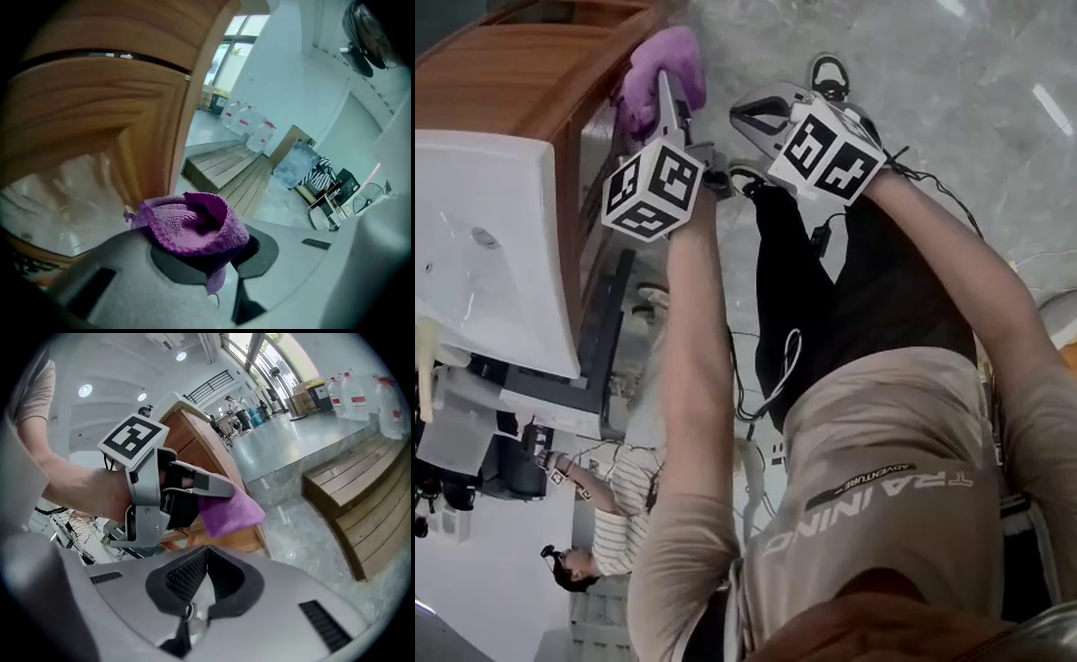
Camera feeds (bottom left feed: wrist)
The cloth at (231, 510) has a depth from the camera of 6.1 inches.
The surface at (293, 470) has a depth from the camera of 20.2 inches.
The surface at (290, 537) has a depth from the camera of 18.5 inches.
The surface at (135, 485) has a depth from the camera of 3.8 inches.
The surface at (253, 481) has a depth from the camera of 24.7 inches.
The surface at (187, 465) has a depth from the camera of 4.8 inches.
